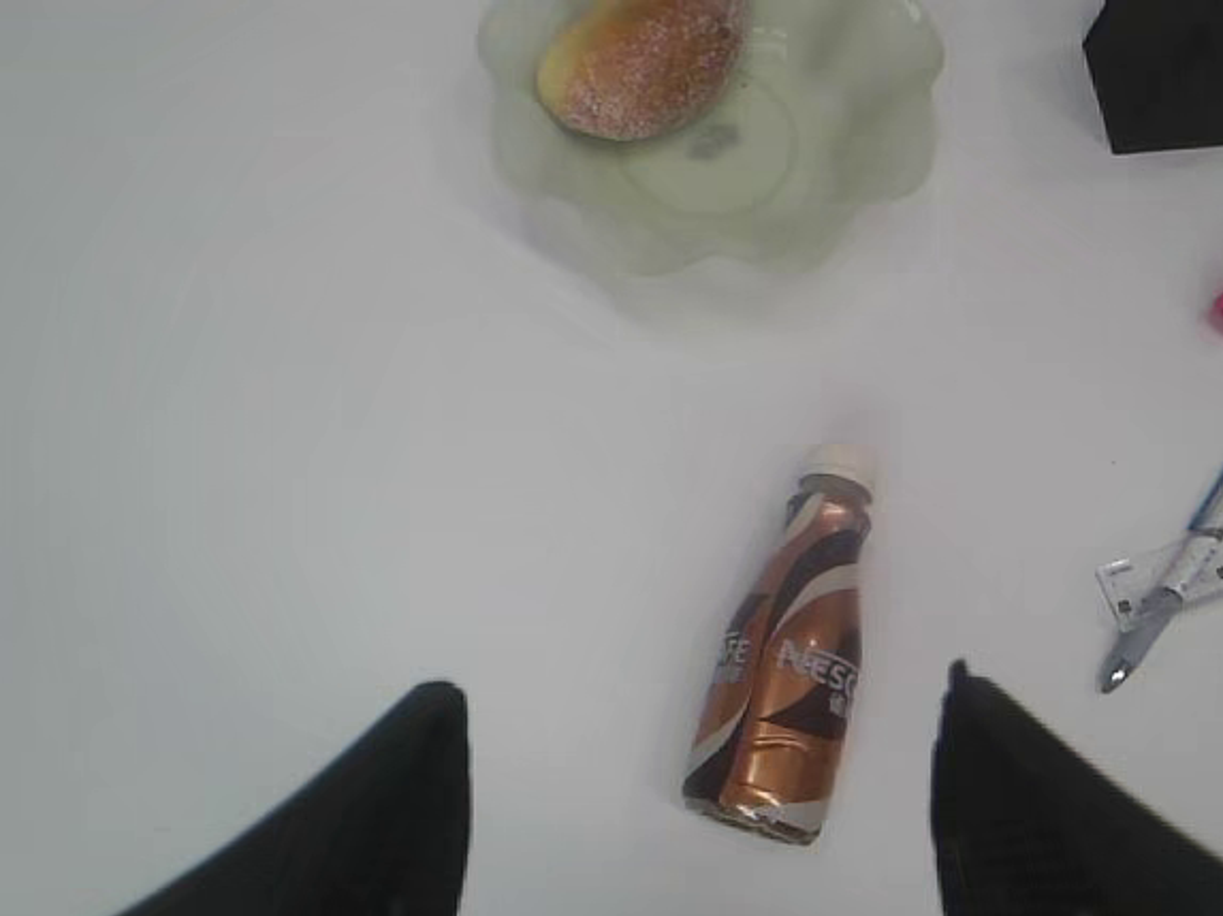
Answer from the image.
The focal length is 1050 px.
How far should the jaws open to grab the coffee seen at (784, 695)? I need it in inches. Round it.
Probably around 2 inches.
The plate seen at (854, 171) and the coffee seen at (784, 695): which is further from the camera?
My answer is the plate.
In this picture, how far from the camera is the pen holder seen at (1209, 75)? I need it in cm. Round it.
I'd estimate 50 centimetres.
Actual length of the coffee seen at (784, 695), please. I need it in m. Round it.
around 0.16 metres
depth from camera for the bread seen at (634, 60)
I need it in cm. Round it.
49 centimetres from the camera.
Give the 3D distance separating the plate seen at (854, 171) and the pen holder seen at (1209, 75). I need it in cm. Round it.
~17 centimetres
